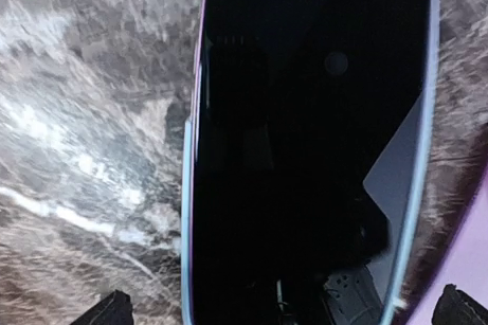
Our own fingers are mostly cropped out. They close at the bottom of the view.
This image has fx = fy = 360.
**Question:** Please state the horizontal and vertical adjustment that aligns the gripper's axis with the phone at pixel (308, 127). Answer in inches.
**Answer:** Right 0.3 inches / up 1.6 inches.

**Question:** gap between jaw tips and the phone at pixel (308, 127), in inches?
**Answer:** 2.2 inches.

